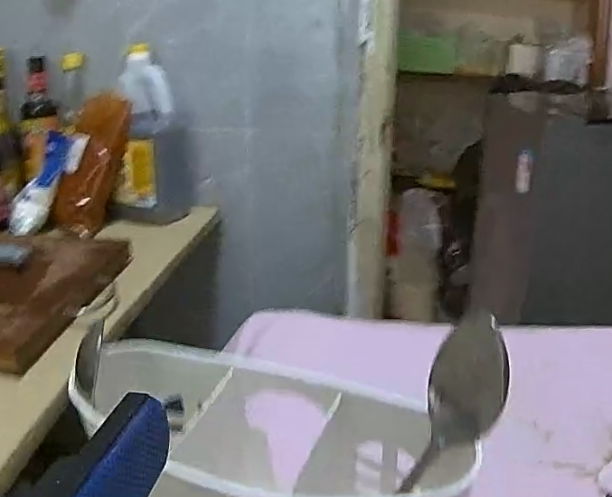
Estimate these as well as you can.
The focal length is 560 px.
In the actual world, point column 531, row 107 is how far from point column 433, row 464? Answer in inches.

~46.4 in.

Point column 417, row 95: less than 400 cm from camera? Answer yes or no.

Yes.

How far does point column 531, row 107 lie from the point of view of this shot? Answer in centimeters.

~120.4 cm.

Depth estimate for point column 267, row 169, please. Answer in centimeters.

~82.6 cm.

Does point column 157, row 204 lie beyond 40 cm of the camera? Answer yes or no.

Yes.

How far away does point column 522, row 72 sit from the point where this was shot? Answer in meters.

~1.816 m.

